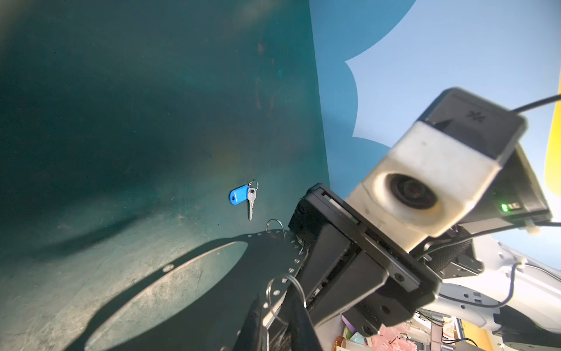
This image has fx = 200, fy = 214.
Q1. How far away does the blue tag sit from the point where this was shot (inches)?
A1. 12.9 inches.

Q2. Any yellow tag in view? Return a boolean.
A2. False

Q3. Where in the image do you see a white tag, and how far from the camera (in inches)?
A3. Not in the image.

